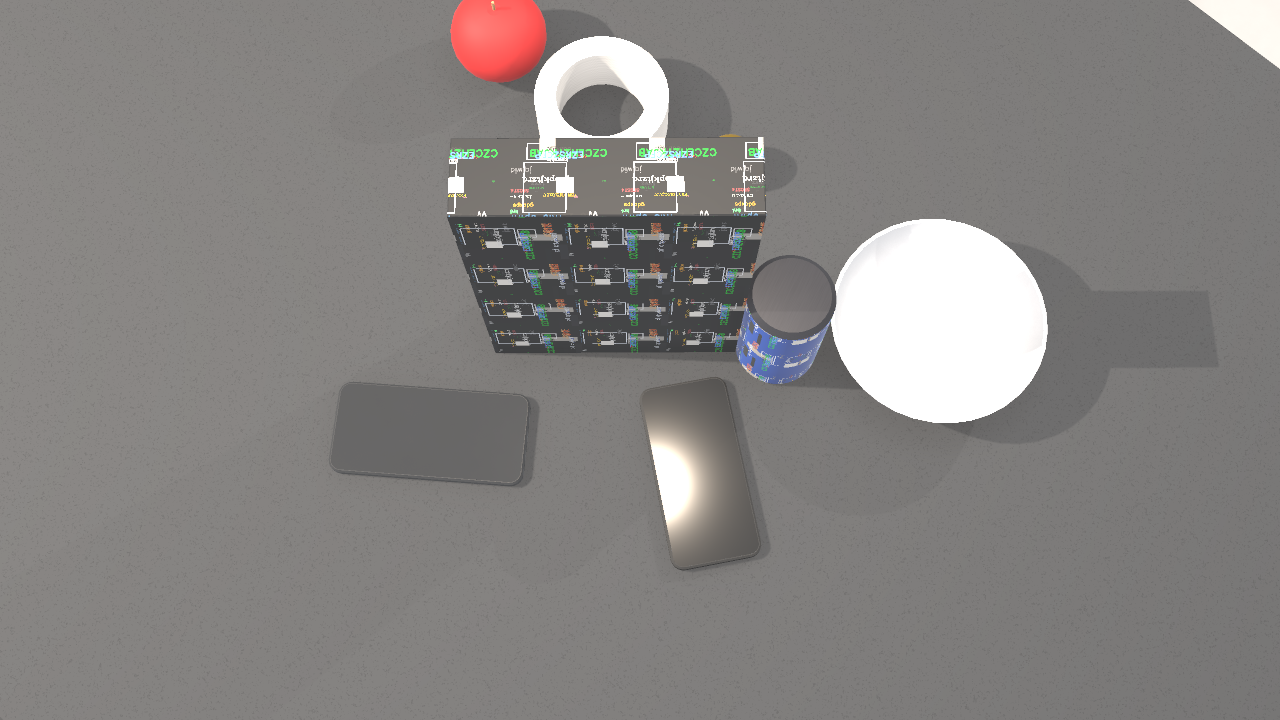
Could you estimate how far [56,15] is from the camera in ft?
3.729

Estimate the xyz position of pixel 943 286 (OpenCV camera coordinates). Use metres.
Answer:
(0.251, -0.061, 1.052)

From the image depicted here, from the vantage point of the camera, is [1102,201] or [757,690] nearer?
[757,690]

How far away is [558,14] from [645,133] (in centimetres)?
17.0

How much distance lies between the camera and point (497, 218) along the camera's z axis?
782mm

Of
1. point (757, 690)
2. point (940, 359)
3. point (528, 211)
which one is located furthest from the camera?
point (940, 359)

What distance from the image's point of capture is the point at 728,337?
39.55 inches

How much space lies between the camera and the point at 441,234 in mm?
1073

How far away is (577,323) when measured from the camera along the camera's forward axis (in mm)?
971

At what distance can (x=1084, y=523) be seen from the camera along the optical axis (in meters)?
0.999

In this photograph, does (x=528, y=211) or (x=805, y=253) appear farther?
(x=805, y=253)

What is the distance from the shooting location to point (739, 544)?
986 millimetres

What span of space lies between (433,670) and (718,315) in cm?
34.5

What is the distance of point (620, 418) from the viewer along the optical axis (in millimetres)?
1024

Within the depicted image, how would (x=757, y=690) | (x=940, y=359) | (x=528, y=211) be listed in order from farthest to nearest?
(x=940, y=359)
(x=757, y=690)
(x=528, y=211)

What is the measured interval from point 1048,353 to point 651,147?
429 millimetres

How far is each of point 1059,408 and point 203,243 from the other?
720mm

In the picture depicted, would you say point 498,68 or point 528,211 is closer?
point 528,211

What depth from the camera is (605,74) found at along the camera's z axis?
1.099m

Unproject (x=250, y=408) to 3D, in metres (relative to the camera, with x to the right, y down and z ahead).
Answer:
(-0.314, 0.039, 1.027)

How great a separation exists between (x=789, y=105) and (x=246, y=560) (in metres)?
0.589

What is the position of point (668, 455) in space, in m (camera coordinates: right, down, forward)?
(0.023, 0.076, 1.007)

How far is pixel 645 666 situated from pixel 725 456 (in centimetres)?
17.4
